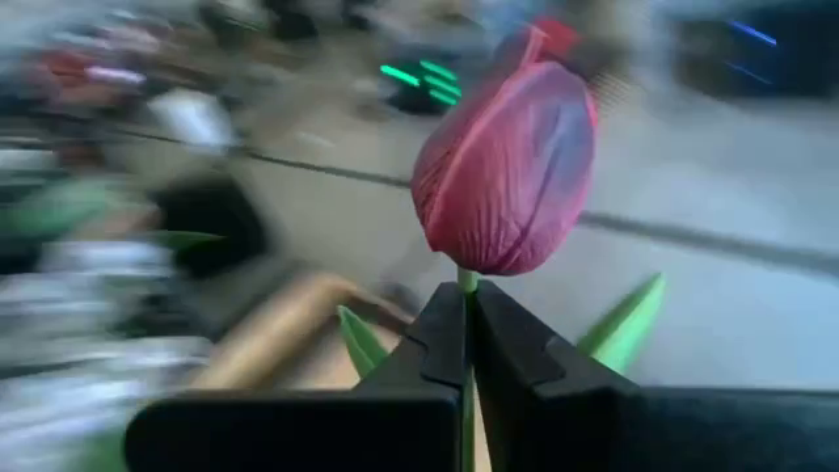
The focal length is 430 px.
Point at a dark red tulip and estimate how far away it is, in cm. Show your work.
Location: (502, 171)
Opposite edges: (447, 253), (578, 78)
Size in the image = sqrt((578 - 447)^2 + (253 - 78)^2) = 219 px
Physical size ≈ 5.0 cm
Distance = focal length * physical size / size in the image = 430 * 5.0 / 219 = 9.8 cm
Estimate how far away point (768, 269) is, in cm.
141.7
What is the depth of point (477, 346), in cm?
9.2
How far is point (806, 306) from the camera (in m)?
1.288
